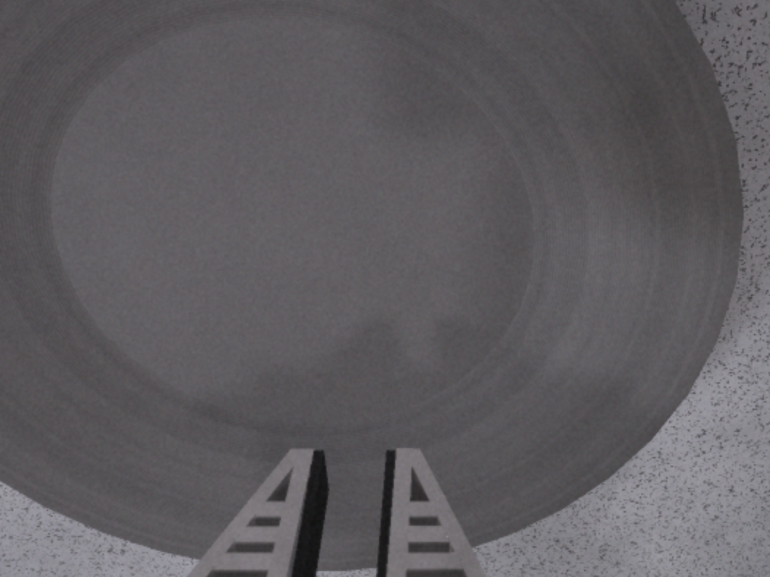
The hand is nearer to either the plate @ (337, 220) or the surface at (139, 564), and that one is the plate @ (337, 220).
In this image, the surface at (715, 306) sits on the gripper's right.
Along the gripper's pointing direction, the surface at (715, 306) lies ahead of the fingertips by 0.06 m.
